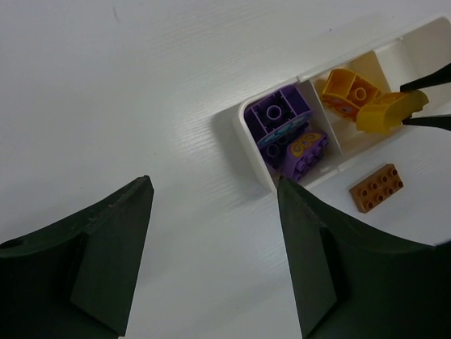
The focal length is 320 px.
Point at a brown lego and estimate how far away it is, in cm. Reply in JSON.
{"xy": [383, 183], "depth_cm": 37.1}
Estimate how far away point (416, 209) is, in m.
0.392
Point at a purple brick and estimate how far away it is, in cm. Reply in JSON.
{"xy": [304, 152], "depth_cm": 30.2}
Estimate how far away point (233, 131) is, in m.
0.336
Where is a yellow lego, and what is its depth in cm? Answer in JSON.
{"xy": [380, 116], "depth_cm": 27.9}
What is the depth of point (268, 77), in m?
0.349
